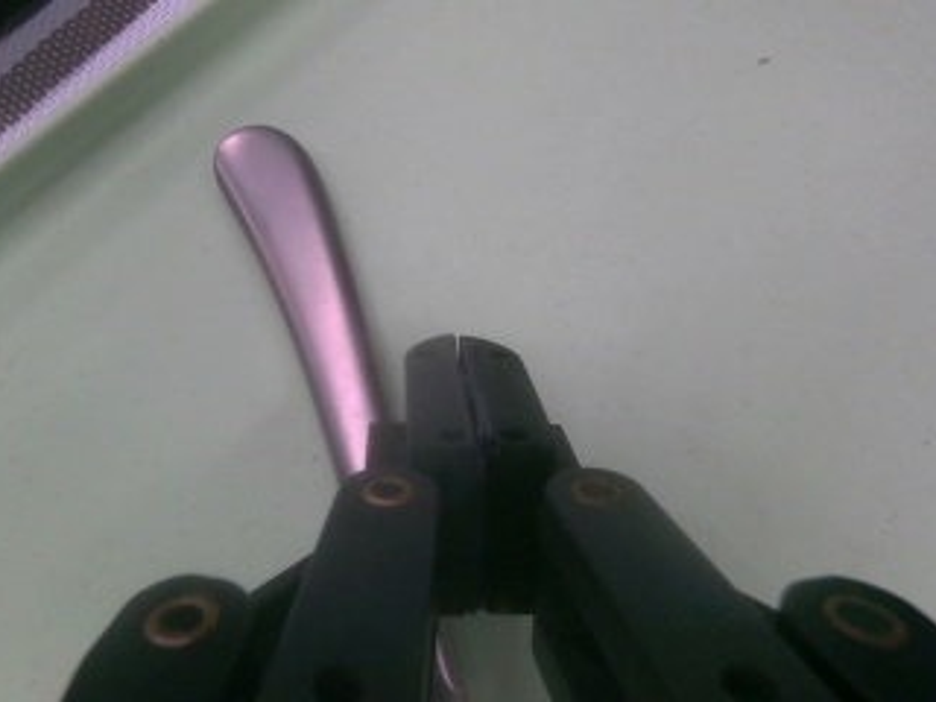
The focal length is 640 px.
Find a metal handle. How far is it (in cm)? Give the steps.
Position in the image: (305, 276)
Opposite edges: (282, 307), (352, 279)
Apparent size = √((352 − 282)² + (307 − 279)²) = 75 px
True size ≈ 1.4 cm
Distance from the camera = focal length × true size ÷ apparent size = 640 × 1.4 ÷ 75 = 11.9 cm
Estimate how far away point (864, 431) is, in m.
0.117
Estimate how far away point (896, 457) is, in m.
0.116
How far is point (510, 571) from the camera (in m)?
0.078
